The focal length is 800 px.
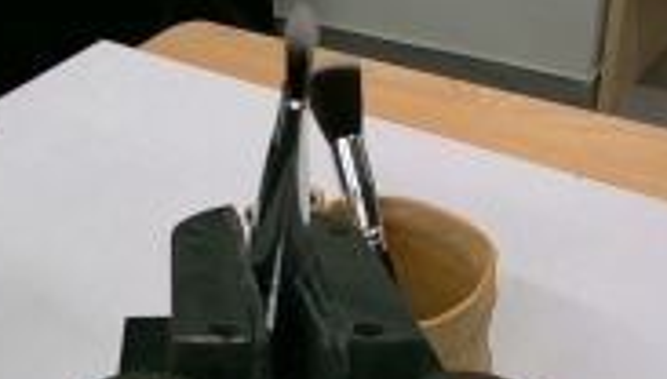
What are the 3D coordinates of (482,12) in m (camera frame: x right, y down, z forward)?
(0.280, -0.343, 1.636)

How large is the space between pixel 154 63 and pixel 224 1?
1.05m

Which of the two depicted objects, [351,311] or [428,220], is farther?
[428,220]

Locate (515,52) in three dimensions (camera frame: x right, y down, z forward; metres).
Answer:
(0.345, -0.266, 1.654)

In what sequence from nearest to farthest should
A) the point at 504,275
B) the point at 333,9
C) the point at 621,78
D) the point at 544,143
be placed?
1. the point at 504,275
2. the point at 544,143
3. the point at 621,78
4. the point at 333,9

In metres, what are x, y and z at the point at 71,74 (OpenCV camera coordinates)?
(-0.210, -0.093, 0.613)

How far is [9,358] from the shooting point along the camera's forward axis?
362 mm

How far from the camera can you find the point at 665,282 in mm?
383

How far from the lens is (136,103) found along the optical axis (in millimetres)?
561

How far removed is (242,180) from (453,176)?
12.0cm

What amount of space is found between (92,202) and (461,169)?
8.50 inches

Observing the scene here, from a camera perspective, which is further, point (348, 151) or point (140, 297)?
point (140, 297)

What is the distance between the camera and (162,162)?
1.625 ft

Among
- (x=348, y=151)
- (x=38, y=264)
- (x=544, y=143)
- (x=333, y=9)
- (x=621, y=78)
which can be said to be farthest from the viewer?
(x=333, y=9)

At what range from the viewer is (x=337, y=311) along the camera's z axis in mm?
83

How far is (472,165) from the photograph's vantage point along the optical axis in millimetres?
467

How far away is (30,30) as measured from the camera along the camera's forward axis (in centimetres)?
127.6

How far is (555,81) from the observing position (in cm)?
164.2

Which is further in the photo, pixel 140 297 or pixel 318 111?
pixel 140 297

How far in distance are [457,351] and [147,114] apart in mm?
340

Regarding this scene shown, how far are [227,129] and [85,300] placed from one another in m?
0.17

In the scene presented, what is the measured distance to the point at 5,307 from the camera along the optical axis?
39.3cm

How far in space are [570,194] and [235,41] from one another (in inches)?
13.35
